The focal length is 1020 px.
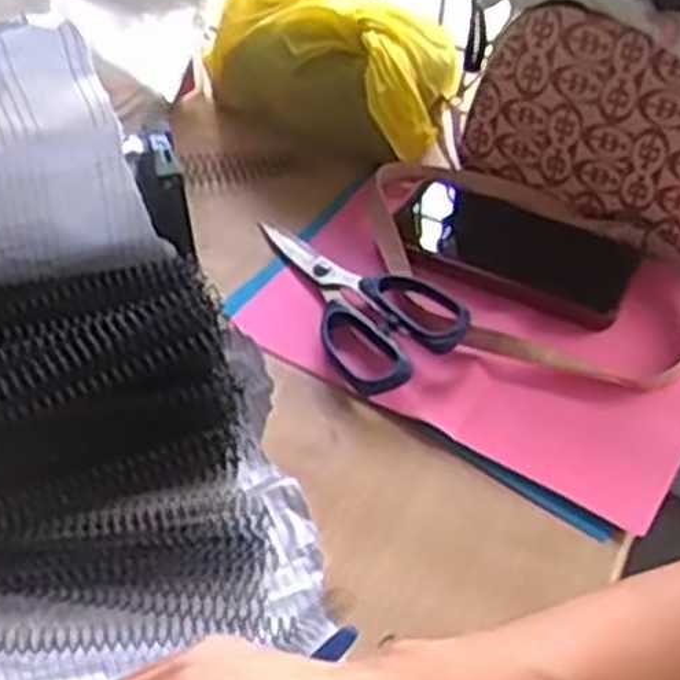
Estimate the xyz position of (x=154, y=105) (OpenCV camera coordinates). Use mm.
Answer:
(-123, -156, 682)

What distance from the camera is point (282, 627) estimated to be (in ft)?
1.625

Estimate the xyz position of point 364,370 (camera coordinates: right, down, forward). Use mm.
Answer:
(15, 18, 612)

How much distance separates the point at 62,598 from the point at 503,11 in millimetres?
476

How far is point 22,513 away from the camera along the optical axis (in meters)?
0.524

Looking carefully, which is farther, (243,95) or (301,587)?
(243,95)

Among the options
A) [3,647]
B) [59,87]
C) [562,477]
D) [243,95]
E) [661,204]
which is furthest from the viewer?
[243,95]

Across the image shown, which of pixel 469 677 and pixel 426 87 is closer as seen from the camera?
pixel 469 677

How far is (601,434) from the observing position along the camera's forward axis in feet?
2.037

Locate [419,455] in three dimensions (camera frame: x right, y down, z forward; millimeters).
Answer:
(46, 67, 586)

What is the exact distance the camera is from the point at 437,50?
2.423ft

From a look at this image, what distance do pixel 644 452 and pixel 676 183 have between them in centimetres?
18.8

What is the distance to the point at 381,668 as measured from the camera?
1.034ft

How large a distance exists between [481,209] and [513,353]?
181mm

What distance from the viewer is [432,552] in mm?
542

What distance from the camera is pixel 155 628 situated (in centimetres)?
49.5

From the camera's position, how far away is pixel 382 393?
23.97 inches

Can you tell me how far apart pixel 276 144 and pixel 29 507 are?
35.6 centimetres

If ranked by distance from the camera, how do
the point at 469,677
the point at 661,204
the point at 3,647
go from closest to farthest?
the point at 469,677, the point at 3,647, the point at 661,204

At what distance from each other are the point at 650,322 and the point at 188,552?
329mm

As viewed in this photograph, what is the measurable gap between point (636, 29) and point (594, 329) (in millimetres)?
189

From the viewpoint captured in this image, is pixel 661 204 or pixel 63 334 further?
pixel 661 204

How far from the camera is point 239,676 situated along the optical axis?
0.294m
